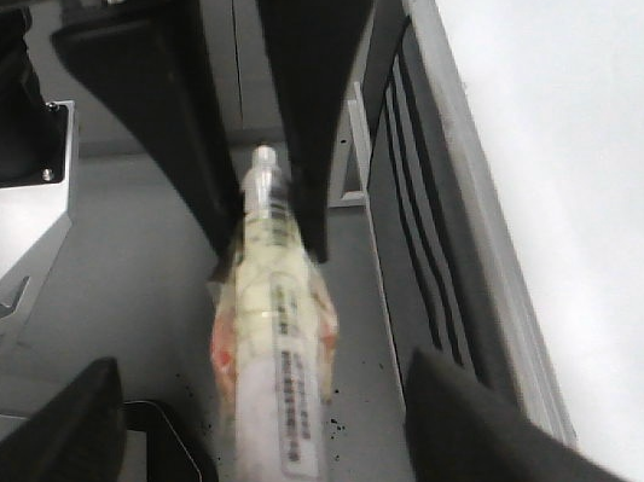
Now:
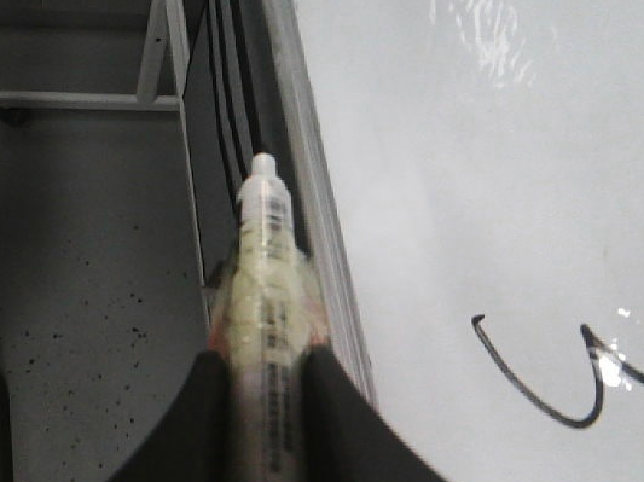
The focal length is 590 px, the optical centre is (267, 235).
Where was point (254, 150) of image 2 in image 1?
[437, 227]
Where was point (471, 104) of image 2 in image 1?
out of view
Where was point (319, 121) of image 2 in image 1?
[496, 187]
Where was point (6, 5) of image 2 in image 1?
hidden
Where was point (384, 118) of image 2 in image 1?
[566, 177]
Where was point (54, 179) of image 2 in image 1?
hidden
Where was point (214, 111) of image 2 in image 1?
[396, 196]
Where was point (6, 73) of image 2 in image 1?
hidden
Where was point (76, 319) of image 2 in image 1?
hidden
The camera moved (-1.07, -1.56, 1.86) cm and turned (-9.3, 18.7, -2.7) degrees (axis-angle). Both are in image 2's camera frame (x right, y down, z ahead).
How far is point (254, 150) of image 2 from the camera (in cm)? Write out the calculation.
In image 1: (437, 227)
Lens distortion: small
Without the rotation = (437, 227) rotated by (9.3, -18.7, 2.7) degrees = (243, 135)
Disparity in y = 135 − 150 = -15 px
Pixels from centre = 135 − 235 = -100 px
Depth = (focal length × move down − pixels from centre × move ahead) / disparity = (590 × (-1.56) − (-100) × 1.86) / (-15) = (-920.4 − (-186)) / (-15) = -734.4 / (-15) = 49.0 cm
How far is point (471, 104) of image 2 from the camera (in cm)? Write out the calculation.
In image 1: out of view, so can't triangulate
Estimated depth ≈ 28.5 cm
